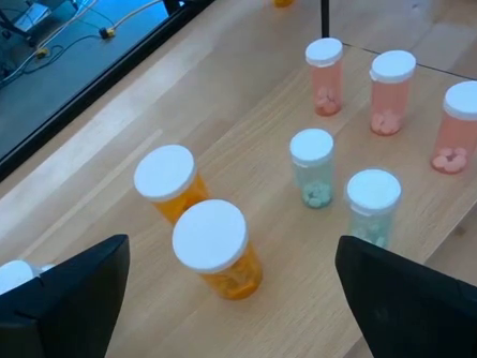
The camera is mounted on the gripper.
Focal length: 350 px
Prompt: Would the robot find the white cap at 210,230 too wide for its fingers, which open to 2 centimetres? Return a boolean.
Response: True

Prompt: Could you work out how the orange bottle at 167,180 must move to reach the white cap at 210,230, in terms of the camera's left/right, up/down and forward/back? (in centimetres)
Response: 2.8 centimetres right, 3.0 centimetres down and 3.4 centimetres back.

